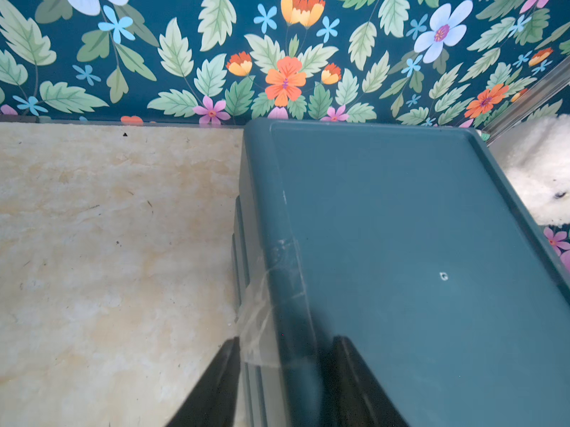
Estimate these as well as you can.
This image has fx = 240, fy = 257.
Q: Depth of the spot at pixel (308, 293) from the viewer?
A) 0.152 metres
B) 0.072 metres
C) 0.049 metres
D) 0.104 metres
A: D
Q: How far from the camera would you say the spot at pixel (97, 159) is?
A) 0.177 metres
B) 0.347 metres
A: B
Q: Is the spot at pixel (184, 137) or is the spot at pixel (533, 257) the farther one from the camera?
A) the spot at pixel (184, 137)
B) the spot at pixel (533, 257)
A: A
Q: Can you measure the spot at pixel (97, 159) to the spot at pixel (308, 293)?
A) 0.383 metres
B) 0.714 metres
A: A
Q: The spot at pixel (299, 42) further away than the spot at pixel (429, 360)?
A) No
B) Yes
A: B
Q: How far away from the viewer does the spot at pixel (122, 98) sit?
A) 0.729 metres
B) 0.377 metres
A: B
Q: Find the real distance, not the image one, between the spot at pixel (299, 42) and the spot at pixel (533, 257).
A) 0.374 metres
B) 0.820 metres
A: A
